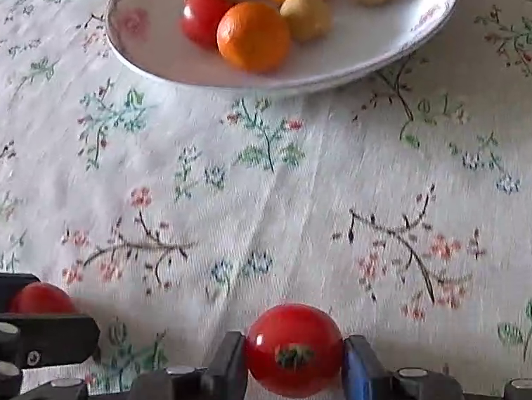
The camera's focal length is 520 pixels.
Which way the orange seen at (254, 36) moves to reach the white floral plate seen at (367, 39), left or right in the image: right.
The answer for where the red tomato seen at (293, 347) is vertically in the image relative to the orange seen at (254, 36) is down.
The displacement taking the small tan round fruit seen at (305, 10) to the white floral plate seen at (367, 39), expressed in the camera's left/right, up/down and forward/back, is 31 mm right, 11 mm down and 10 mm forward.
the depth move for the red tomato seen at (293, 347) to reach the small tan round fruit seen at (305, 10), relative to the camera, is farther
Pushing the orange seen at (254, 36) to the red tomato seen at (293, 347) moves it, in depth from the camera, closer
